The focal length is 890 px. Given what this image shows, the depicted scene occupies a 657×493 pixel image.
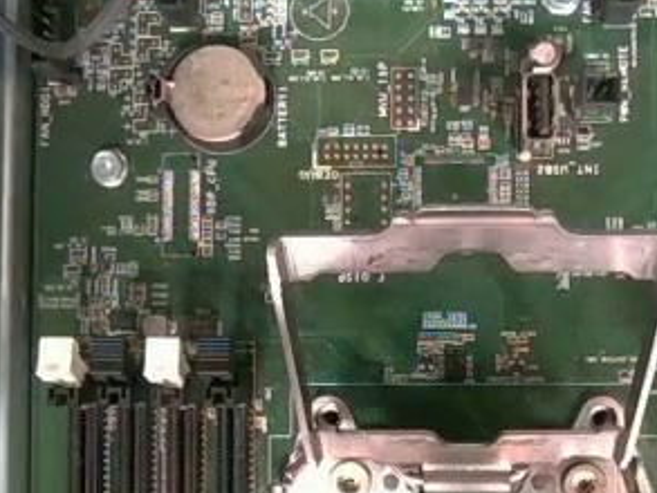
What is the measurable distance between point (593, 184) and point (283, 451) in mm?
84

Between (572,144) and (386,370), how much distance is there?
2.38 inches

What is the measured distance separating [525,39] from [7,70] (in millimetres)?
107

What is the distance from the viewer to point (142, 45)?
0.20m

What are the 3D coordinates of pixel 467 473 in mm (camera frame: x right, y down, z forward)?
(27, 45, 171)

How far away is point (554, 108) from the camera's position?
169 millimetres

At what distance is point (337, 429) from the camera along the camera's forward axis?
0.18m

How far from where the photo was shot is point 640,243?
12.8 centimetres

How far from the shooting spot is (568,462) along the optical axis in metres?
0.17

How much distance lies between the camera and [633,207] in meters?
0.18

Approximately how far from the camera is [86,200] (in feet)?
0.64

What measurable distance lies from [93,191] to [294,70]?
4.9cm

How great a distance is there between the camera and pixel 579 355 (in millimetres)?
177

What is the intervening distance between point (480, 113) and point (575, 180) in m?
0.02

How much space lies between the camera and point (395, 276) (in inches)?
7.20

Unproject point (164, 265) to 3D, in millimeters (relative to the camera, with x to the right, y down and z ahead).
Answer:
(-34, 4, 190)

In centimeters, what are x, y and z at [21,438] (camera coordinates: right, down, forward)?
(-6.2, 4.0, 18.7)

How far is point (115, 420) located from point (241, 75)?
0.07 metres
